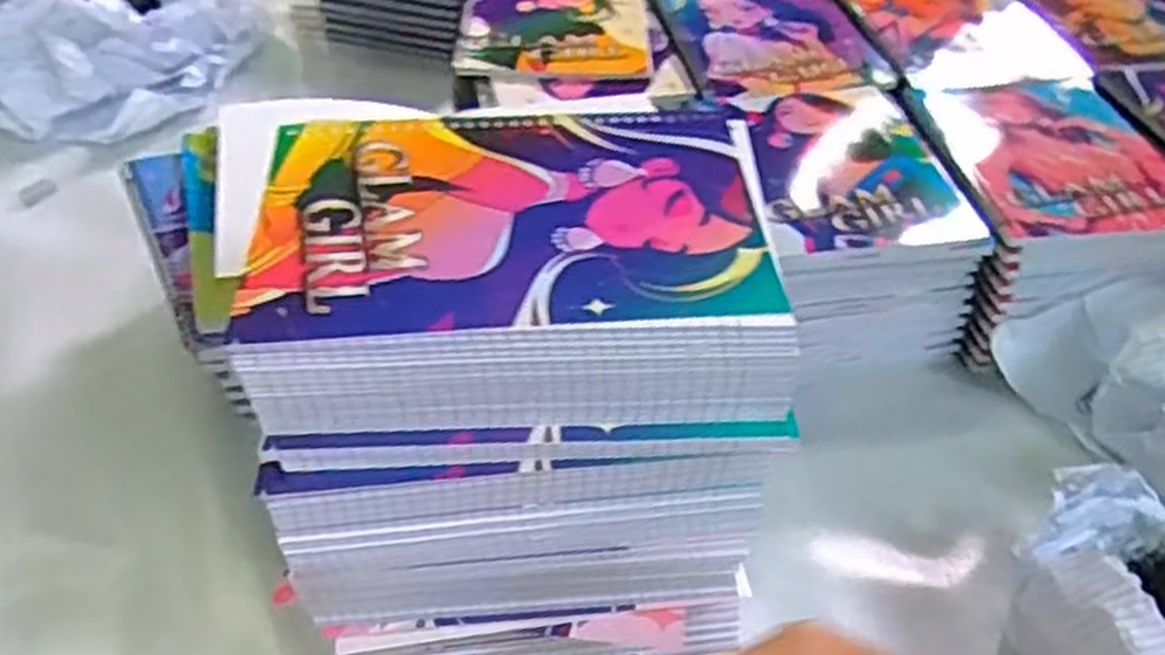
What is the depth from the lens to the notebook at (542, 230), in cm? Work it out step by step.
Opposite edges: (232, 308), (783, 287)
Real size parallel to the image plane ≈ 21.8 cm
Size in pixels = sqrt((783 - 232)^2 + (308 - 287)^2) = 551 px
Focal length ≈ 960 px
Depth = focal length * real size / size in pixels = 960 * 21.8 / 551 = 38.0 cm
